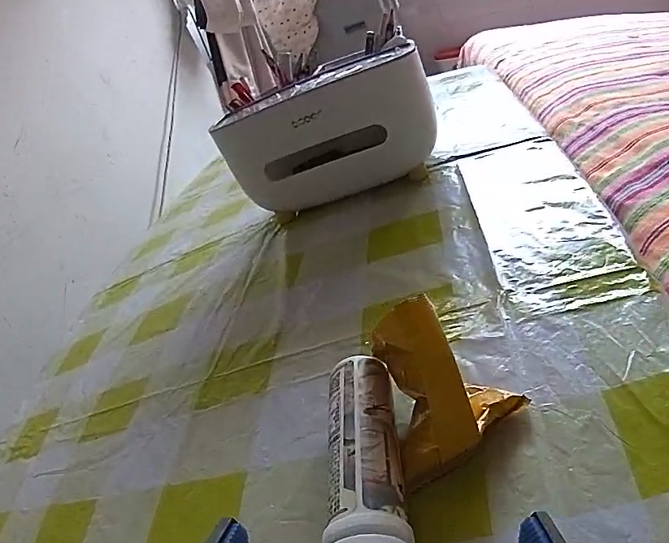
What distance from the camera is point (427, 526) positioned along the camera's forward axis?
166mm

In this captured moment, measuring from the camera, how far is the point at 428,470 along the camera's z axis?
0.179 m

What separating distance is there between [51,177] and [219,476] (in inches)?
32.53

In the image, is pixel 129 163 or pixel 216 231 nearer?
pixel 216 231

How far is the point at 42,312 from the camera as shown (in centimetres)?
74.5

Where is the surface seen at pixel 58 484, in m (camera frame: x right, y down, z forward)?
(-0.201, 0.136, 0.292)

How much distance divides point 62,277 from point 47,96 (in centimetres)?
39.1

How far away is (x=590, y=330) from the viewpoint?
0.715ft

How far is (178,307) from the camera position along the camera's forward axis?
0.440m

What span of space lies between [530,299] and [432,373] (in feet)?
0.345

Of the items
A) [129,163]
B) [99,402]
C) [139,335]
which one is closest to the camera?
[99,402]

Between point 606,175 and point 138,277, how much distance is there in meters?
0.508

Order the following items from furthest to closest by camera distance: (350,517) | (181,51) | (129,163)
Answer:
(181,51) → (129,163) → (350,517)

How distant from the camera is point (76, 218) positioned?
2.884 ft

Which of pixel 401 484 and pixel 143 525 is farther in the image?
pixel 143 525

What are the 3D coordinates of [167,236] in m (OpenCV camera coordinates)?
(-0.228, -0.056, 0.661)

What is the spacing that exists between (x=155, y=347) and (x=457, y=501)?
0.966ft

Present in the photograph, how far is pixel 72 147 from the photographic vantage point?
35.77 inches

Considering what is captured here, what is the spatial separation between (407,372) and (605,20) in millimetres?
1227

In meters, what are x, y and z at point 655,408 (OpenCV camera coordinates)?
(0.129, 0.049, 0.165)

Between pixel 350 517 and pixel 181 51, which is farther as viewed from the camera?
pixel 181 51

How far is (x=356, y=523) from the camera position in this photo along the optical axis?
5.73 inches

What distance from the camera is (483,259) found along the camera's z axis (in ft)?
1.006
